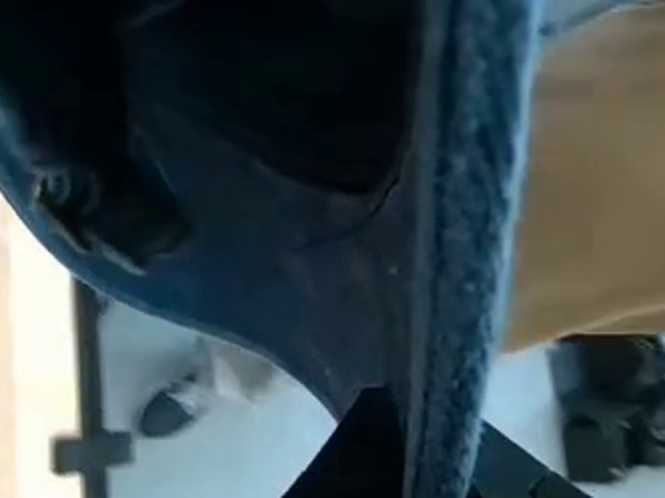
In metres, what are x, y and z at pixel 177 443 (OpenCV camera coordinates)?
(-0.129, 0.162, 0.531)

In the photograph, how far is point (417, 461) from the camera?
2.83 inches

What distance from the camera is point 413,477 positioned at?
7.2cm

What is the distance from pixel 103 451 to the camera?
471mm

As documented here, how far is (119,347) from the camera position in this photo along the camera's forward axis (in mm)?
508

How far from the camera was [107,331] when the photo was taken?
503 mm

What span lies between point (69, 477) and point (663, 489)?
3461mm

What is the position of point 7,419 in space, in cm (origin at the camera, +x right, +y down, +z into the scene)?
(-22.1, 11.6, 43.4)

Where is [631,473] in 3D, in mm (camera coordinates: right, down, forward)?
(1409, 1055, 2945)

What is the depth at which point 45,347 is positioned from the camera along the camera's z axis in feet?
1.524

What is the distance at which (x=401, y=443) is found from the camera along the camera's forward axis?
0.082m

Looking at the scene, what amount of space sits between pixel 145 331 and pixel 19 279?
0.107 m

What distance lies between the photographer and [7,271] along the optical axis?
45.5 cm

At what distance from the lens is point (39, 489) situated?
439 mm
